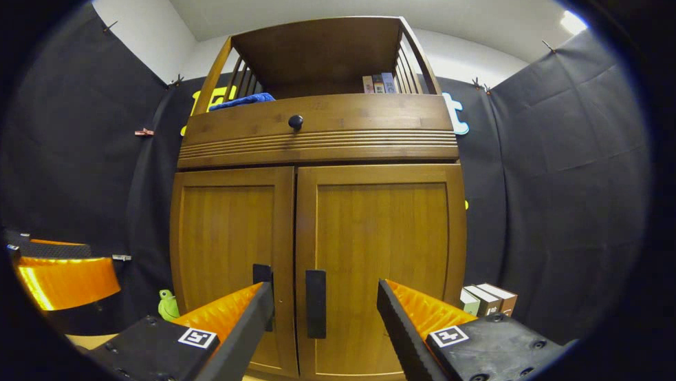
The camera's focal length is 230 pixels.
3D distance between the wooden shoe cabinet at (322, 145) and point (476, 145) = 94.5 cm
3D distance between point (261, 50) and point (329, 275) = 84.9 cm
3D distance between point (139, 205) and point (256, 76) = 84.3 cm
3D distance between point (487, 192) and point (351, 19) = 101.2 cm
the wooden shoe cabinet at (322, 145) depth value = 36.2 cm
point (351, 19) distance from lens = 50.3 cm
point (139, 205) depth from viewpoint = 68.1 cm
